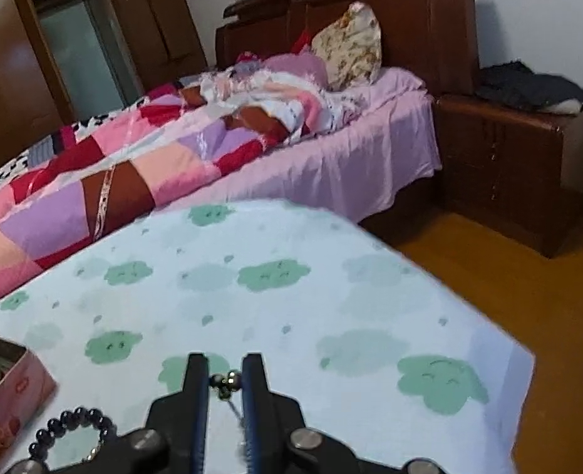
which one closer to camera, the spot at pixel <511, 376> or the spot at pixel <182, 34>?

spot at pixel <511, 376>

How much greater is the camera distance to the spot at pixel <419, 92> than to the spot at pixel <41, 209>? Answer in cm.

49.3

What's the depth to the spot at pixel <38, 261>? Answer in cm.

79.0

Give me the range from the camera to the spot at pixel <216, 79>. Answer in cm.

165.4

